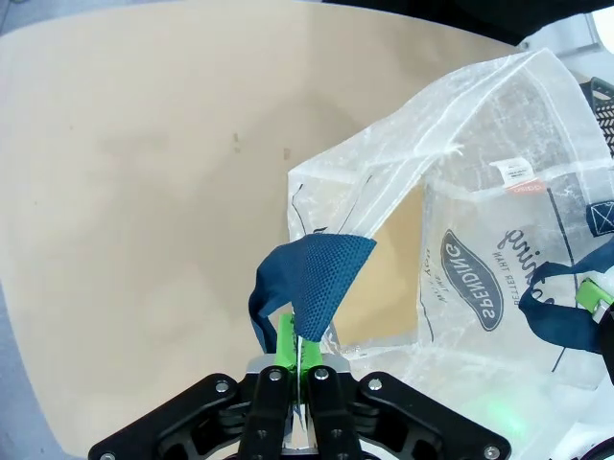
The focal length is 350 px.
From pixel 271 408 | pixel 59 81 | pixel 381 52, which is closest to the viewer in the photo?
pixel 271 408

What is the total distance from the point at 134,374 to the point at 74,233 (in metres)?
0.183

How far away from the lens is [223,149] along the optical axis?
37.6 centimetres

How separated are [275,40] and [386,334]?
0.393m

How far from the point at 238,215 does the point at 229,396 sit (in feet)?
1.007

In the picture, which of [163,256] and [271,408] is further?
[163,256]

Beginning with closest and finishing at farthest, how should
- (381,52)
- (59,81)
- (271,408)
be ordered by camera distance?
1. (271,408)
2. (59,81)
3. (381,52)

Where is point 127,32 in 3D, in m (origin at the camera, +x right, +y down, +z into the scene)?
(-0.207, -0.247, 0.331)

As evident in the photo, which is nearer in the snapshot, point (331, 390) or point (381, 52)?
point (331, 390)

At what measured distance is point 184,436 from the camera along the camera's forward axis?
0.081 metres

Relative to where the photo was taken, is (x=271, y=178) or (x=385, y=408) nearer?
(x=385, y=408)

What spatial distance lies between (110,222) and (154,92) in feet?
0.511

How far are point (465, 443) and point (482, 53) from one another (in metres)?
0.558

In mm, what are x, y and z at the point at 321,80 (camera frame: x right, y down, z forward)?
(28, -191, 396)

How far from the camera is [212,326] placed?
0.390 metres

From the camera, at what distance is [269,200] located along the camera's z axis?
1.295 feet

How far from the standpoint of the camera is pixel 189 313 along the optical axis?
382 millimetres

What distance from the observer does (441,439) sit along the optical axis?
7.2 centimetres

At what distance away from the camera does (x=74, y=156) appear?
333 mm

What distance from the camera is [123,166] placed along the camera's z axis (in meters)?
0.349

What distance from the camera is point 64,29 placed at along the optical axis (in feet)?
1.009

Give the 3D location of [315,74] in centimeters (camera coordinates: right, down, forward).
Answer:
(2.0, -19.9, 39.3)

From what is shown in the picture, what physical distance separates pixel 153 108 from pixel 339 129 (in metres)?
0.220
